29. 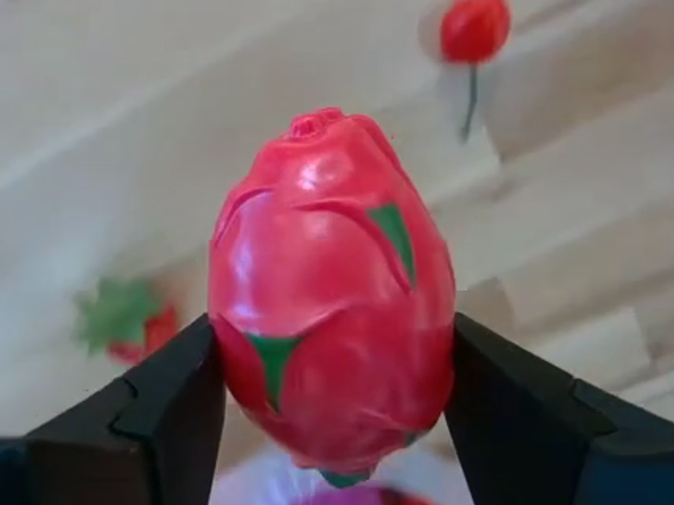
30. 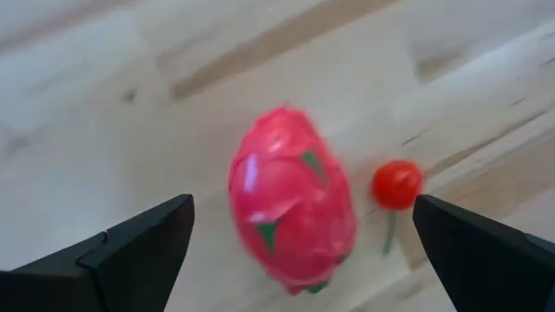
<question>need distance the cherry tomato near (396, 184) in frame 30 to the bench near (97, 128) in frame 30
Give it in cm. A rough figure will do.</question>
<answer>Approx. 13 cm.</answer>
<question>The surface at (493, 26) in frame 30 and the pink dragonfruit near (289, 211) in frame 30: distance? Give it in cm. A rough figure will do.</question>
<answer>Approx. 15 cm.</answer>
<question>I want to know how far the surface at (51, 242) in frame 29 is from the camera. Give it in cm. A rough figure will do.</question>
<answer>Approx. 20 cm.</answer>
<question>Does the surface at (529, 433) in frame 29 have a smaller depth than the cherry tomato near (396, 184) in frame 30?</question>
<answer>Yes.</answer>
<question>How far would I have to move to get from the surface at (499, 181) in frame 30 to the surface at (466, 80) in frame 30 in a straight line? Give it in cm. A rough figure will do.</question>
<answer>Approx. 6 cm.</answer>
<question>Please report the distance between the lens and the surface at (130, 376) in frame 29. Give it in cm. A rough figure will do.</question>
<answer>Approx. 7 cm.</answer>
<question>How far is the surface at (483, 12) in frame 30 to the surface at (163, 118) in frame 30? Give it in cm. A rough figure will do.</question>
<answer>Approx. 17 cm.</answer>
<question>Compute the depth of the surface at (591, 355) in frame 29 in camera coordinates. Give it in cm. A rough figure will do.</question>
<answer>Approx. 24 cm.</answer>
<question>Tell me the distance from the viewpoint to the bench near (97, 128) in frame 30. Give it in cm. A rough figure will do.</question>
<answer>Approx. 13 cm.</answer>
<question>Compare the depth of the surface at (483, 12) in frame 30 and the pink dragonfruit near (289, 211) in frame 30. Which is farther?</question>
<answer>The surface at (483, 12) in frame 30.</answer>
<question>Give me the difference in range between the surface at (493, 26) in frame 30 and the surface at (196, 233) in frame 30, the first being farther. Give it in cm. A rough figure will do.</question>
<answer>Approx. 2 cm.</answer>
